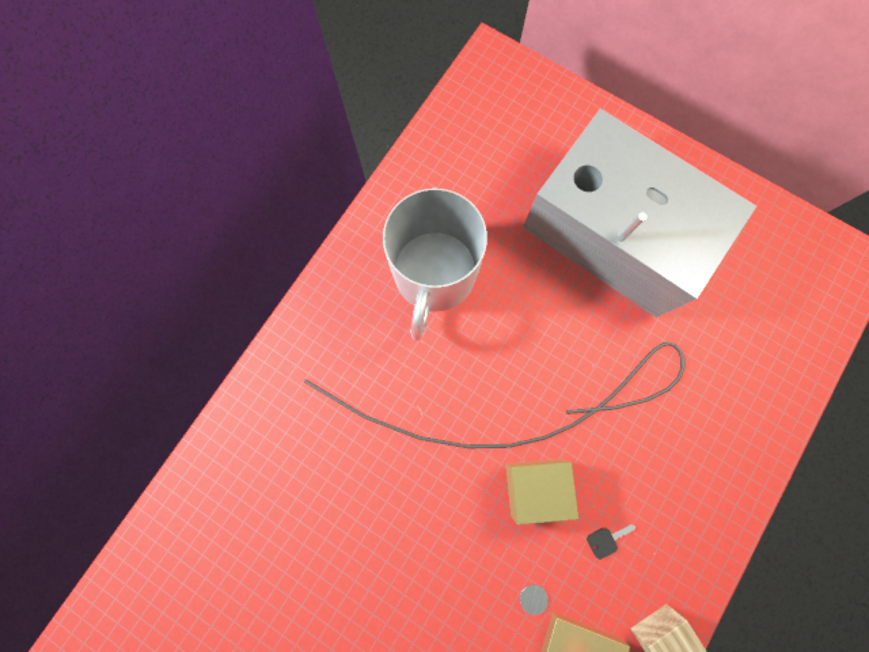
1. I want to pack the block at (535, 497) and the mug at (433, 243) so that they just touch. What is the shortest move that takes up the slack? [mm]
137 mm.
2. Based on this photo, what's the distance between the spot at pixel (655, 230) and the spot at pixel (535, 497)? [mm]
253 mm.
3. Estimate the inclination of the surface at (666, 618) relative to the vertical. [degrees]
0 degrees.
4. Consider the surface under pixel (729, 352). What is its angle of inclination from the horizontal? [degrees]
0 degrees.
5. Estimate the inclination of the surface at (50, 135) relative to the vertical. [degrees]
0 degrees.
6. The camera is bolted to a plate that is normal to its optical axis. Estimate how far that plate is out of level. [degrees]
11 degrees.
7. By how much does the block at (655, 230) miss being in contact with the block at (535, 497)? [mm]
170 mm.
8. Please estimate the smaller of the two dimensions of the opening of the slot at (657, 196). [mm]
11 mm.
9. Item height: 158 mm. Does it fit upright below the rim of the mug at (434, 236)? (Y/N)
N.
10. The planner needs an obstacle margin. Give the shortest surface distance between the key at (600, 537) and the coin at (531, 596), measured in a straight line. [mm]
55 mm.
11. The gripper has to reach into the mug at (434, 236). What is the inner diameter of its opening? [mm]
83 mm.
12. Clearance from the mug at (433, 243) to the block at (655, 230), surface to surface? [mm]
59 mm.
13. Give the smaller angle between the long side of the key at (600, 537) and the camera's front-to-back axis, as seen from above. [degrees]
66 degrees.
